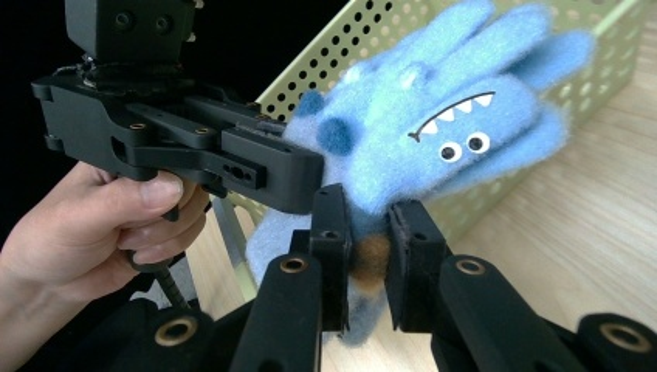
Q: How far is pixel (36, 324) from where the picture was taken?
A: 20.0 centimeters.
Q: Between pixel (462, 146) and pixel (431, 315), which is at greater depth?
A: Pixel (462, 146).
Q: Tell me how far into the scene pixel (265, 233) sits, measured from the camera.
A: 14.1 centimeters.
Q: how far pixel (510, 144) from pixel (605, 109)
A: 17.2 centimeters.
